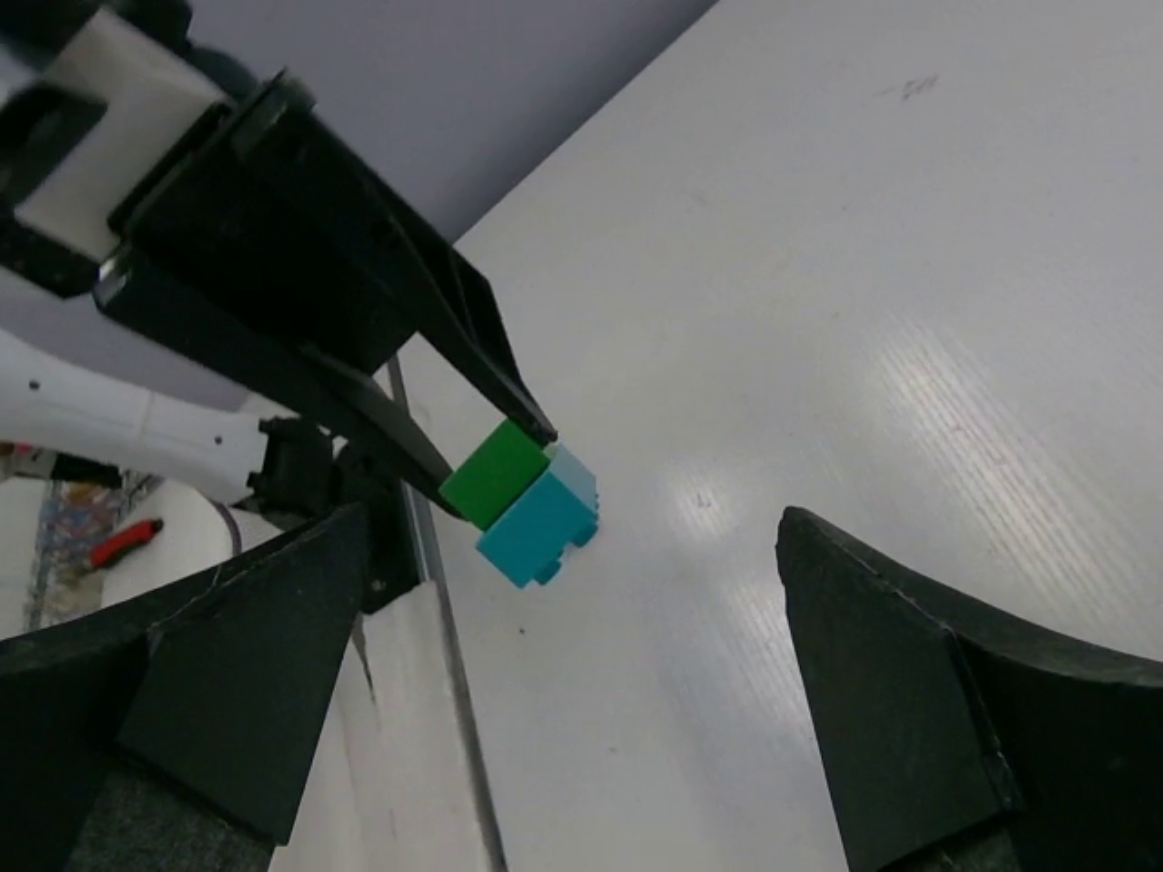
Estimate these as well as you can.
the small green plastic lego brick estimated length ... 3.1 cm
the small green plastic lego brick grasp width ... 1.8 cm
